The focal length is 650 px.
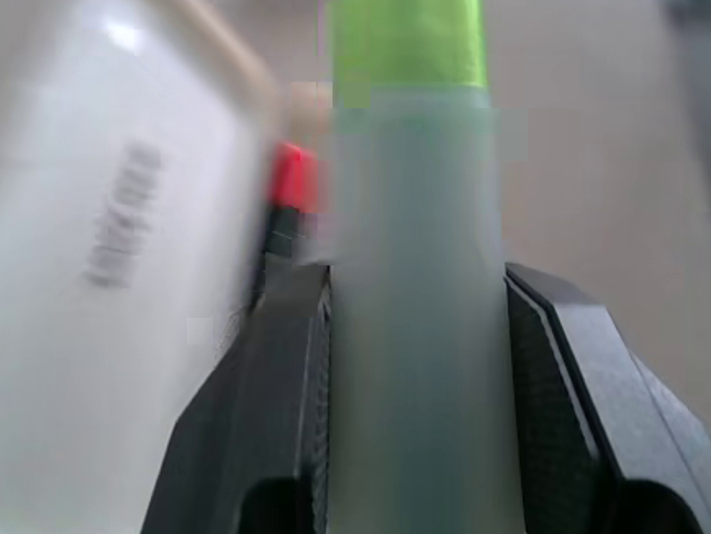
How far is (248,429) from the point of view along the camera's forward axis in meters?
0.06

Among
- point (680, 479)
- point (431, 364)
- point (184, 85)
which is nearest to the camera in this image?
point (680, 479)

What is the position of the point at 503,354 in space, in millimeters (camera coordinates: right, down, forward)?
(19, 11, 83)

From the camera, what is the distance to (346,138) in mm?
94

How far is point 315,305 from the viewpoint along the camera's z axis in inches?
3.11

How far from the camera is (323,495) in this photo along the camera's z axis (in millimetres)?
72

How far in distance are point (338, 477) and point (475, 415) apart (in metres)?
0.02

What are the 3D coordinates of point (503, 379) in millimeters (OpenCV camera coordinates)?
(19, 14, 82)

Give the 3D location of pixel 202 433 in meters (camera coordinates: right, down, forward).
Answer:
(-0.015, 0.016, 0.062)

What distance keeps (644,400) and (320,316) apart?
0.119 feet

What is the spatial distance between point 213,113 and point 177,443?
19.6cm

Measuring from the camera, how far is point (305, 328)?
2.92 inches

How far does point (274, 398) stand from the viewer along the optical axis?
64 mm

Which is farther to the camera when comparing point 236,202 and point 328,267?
point 236,202

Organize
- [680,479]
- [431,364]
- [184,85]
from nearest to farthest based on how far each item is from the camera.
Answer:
[680,479]
[431,364]
[184,85]

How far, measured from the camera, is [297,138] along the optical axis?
0.904 ft

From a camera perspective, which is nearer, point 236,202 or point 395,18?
point 395,18

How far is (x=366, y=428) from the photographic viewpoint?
0.267ft

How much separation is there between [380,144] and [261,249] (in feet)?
0.53

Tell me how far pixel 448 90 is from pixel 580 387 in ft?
0.15

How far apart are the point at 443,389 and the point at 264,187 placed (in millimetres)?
189

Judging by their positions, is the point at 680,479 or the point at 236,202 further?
the point at 236,202

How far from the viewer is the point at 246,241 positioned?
0.24 m
